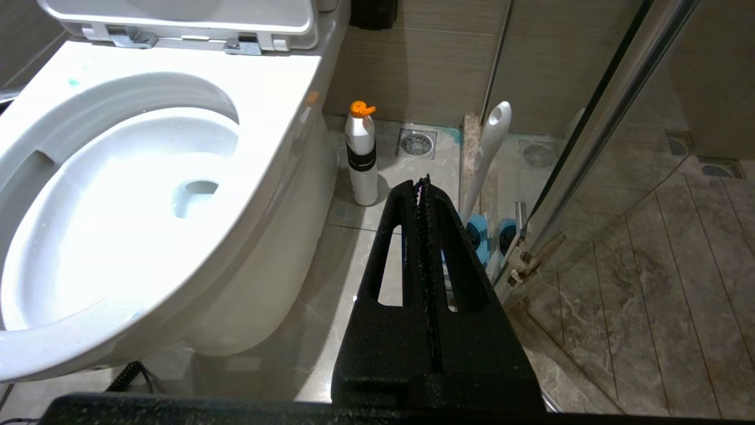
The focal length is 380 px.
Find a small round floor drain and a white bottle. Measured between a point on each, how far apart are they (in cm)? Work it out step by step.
Small round floor drain: at (415, 143), depth ≈ 97.1 cm
White bottle: at (360, 126), depth ≈ 68.8 cm
Offset across the image ≈ 12.9 cm
Depth offset = 97.1 - 68.8 = 28.3 cm
Distance = sqrt(offset across the image^2 + depth offset^2) = sqrt(12.9^2 + 28.3^2) = 31.1 cm
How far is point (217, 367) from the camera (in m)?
0.70
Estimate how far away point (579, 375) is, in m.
0.64
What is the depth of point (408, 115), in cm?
99.2
